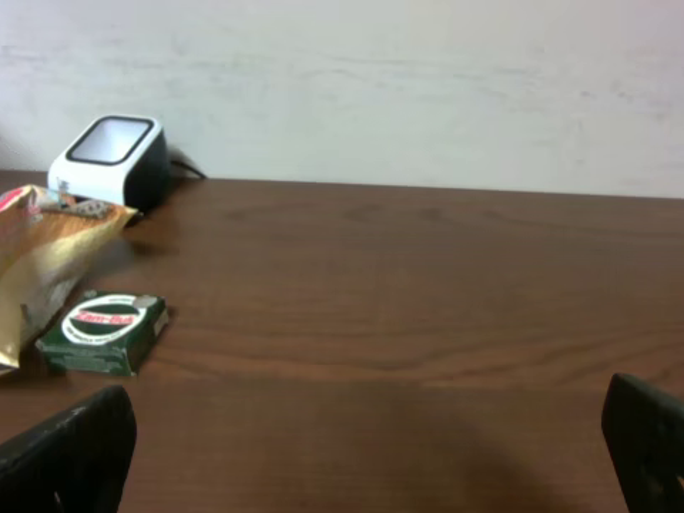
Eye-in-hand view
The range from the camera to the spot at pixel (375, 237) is twenty inches.
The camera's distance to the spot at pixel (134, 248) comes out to eighteen inches.
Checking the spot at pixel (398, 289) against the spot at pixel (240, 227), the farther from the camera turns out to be the spot at pixel (240, 227).
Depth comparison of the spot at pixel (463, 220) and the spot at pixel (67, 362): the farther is the spot at pixel (463, 220).
